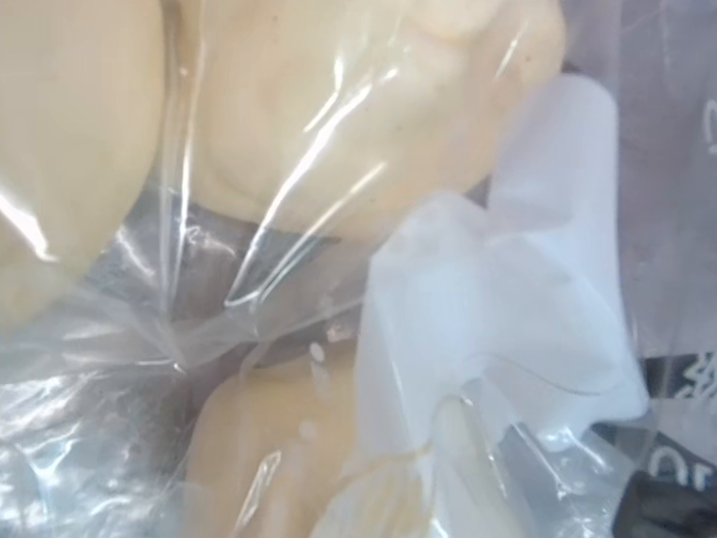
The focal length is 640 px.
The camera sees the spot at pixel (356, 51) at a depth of 114 millimetres.
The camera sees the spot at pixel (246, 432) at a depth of 143 millimetres.
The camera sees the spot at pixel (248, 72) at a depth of 109 millimetres.
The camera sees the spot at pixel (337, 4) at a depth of 111 millimetres.
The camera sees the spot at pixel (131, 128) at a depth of 96 millimetres.
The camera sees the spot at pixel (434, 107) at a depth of 126 millimetres.
